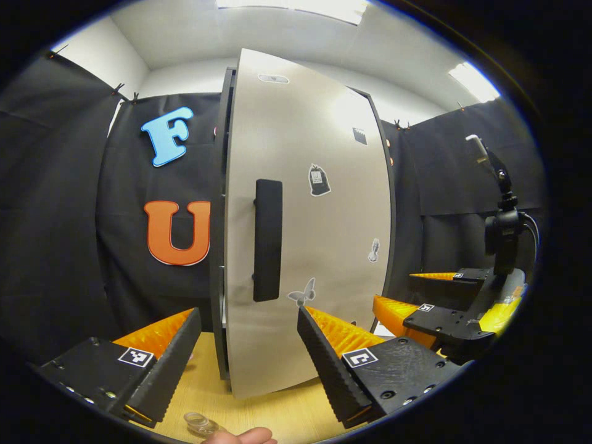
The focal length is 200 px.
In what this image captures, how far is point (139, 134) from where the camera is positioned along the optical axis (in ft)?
2.011

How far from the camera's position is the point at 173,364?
0.191ft

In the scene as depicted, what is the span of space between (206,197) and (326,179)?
0.567 metres

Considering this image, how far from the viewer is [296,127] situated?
11.63 inches

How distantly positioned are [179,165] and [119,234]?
43.8 cm

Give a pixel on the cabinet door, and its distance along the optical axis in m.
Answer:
(306, 228), 0.299 m

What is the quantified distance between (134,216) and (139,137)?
1.417 feet

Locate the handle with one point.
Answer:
(267,239)

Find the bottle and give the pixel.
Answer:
(198, 422)

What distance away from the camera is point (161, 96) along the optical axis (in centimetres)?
65.1

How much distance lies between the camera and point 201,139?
710 millimetres

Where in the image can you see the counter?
(257, 413)

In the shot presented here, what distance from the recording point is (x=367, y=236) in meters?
0.362

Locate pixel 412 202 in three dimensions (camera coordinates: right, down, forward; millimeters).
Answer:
(767, -141, 1116)

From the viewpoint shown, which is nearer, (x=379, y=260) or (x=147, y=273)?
(x=379, y=260)

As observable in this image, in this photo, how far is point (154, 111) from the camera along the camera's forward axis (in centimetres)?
63.3

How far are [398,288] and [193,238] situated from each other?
122.3 cm

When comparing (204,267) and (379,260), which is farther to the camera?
(204,267)

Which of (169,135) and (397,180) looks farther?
(397,180)

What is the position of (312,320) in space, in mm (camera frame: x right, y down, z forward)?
(16, 83, 132)

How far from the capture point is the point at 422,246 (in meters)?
1.147
